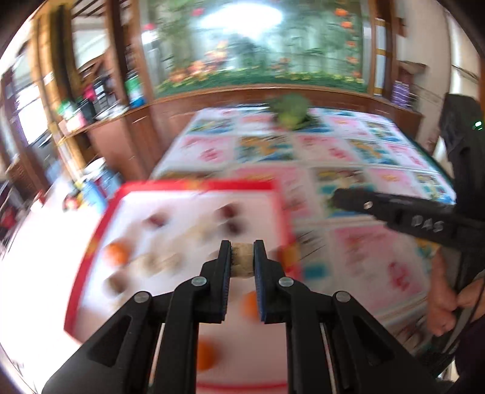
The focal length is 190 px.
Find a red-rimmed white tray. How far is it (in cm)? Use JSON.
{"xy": [193, 184], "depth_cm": 27.4}
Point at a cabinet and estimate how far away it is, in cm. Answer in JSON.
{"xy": [121, 130], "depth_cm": 112.9}
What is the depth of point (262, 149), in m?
0.40
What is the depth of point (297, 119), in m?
0.45
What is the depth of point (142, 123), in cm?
120.3
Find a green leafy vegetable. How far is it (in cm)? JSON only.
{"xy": [291, 113], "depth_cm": 43.8}
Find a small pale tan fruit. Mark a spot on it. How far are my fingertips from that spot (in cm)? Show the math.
Where the fingertips would meet: pixel (240, 248), depth ≈ 13.1 cm
Small pale tan fruit: pixel (242, 263), depth ≈ 10.9 cm
Forward = object depth − fingertip depth = 10.9 − 13.1 = -2.2 cm
Right of the fingertips ≈ 0.2 cm
Down from the fingertips ≈ 0.4 cm
Total distance = √(forward² + right² + down²) = √((-2.2)² + 0.2² + 0.4²) = 2.2 cm
